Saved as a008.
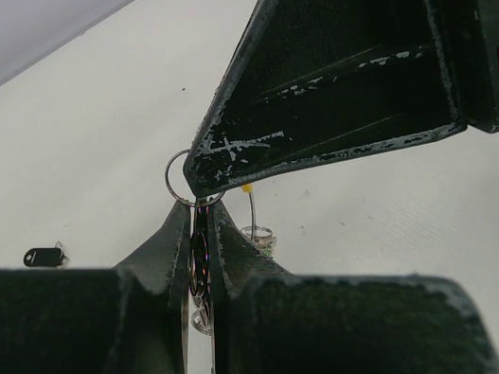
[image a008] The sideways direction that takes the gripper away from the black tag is right.
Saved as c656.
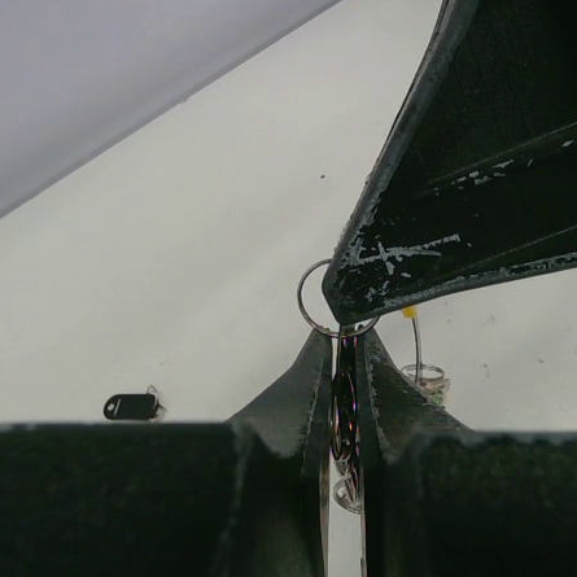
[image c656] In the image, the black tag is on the left.
